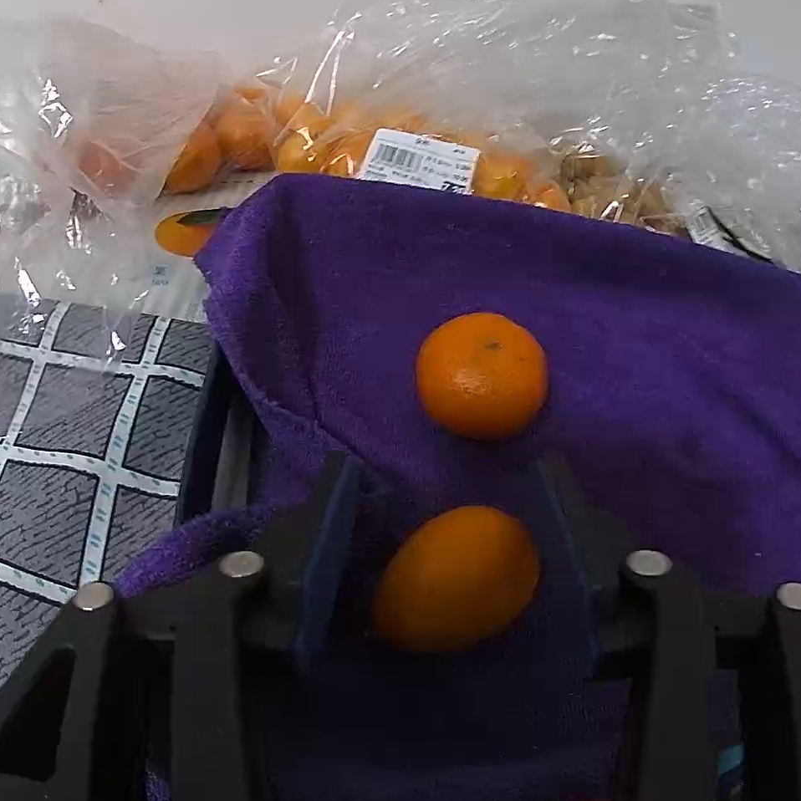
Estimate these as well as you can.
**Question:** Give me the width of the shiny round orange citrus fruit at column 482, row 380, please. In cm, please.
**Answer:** 4.1 cm

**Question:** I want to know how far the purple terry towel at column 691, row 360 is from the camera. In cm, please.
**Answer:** 22.3 cm

